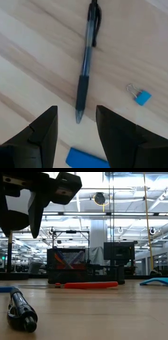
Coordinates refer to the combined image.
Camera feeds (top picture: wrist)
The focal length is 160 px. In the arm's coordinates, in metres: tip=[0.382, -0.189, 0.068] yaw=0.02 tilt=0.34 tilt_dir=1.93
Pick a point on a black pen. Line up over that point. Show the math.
Black pen: pixel (85, 72)
Going straight down, the gripper lands at: (77, 99)
Gap right in the picture: about 0.009 m
Gap up in the picture: about 0.029 m
Picture right, in the arm's axes = (cos(yaw), sin(yaw)) = (cos(0.02), sin(0.02)) = (1.000, 0.020)
Picture up, in the arm's axes = (-sin(yaw), cos(yaw)) = (-0.020, 1.000)
Move = gap right * picture right + gap up * picture up = 0.009 * (1.000, 0.020) + 0.029 * (-0.020, 1.000) = (0.008, 0.029) m
Goal = tip + move = (0.382, -0.189) + (0.008, 0.029) = (0.390, -0.160) m
Length of the move = sqrt(0.008^2 + 0.029^2) = 0.030 m
Lined up to begin with (within 0.02 m)? 0.030 >= 0.02, so no
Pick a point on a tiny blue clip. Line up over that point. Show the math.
Tiny blue clip: pixel (141, 97)
Going straight down, the gripper lands at: (77, 99)
Gap right in the picture: about 0.069 m
Gap up in the picture: about 0.003 m
Picture right, in the arm's axes = (cos(yaw), sin(yaw)) = (cos(0.02), sin(0.02)) = (1.000, 0.020)
Picture up, in the arm's axes = (-sin(yaw), cos(yaw)) = (-0.020, 1.000)
Move = gap right * picture right + gap up * picture up = 0.069 * (1.000, 0.020) + 0.003 * (-0.020, 1.000) = (0.069, 0.004) m
Goal = tip + move = (0.382, -0.189) + (0.069, 0.004) = (0.451, -0.185) m
Length of the move = sqrt(0.069^2 + 0.004^2) = 0.069 m
Lined up to begin with (within 0.02 m)? 0.069 >= 0.02, so no
